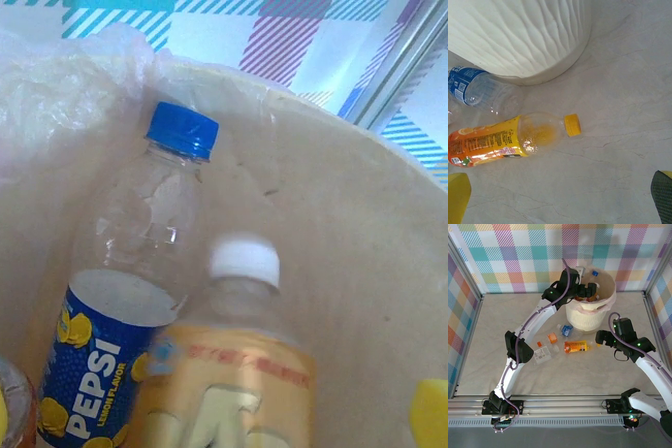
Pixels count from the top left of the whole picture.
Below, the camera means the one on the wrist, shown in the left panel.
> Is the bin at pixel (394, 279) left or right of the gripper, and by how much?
Best guess: 9.5 cm to the right.
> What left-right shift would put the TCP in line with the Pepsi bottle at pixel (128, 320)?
About 3.4 cm to the left, I think.
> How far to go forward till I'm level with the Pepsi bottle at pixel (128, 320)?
8.3 cm more.
